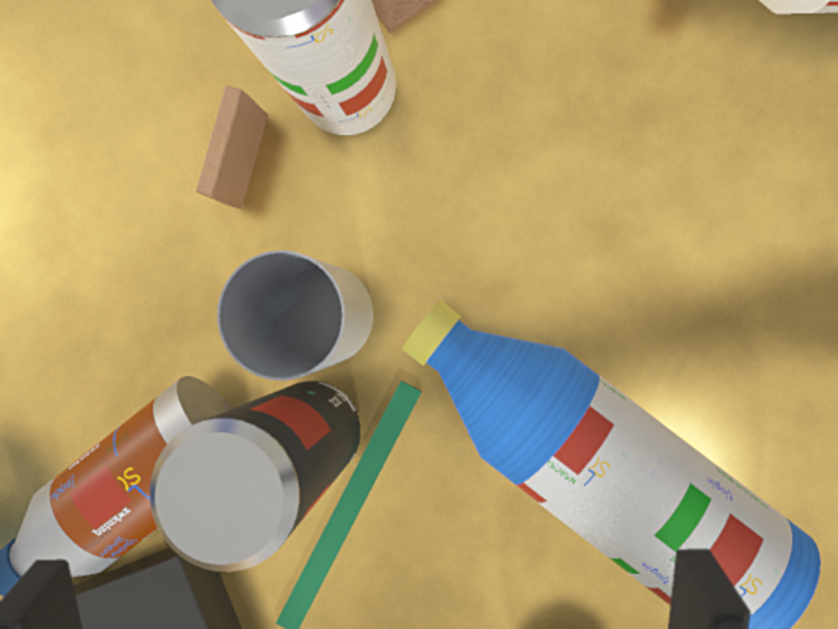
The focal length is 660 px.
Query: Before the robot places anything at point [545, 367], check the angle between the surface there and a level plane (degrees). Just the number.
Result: 48
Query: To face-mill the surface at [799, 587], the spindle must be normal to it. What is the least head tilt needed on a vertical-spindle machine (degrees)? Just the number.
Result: 21
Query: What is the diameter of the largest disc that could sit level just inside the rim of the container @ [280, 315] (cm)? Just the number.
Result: 5.3
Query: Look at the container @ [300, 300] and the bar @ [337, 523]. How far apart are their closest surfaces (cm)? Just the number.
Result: 2.8
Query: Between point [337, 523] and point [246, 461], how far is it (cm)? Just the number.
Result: 14.5
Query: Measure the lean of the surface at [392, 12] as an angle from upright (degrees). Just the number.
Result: 90
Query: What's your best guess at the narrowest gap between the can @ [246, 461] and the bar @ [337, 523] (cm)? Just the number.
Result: 0.4
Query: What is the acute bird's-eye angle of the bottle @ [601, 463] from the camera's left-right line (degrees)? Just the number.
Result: 37
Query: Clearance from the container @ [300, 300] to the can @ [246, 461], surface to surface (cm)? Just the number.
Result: 0.8
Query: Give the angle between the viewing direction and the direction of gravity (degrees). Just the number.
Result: 5
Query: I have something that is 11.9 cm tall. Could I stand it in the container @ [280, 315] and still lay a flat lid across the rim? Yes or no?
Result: No
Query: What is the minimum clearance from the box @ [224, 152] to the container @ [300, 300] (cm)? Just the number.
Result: 4.6
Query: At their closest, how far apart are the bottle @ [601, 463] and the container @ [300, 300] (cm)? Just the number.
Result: 2.2
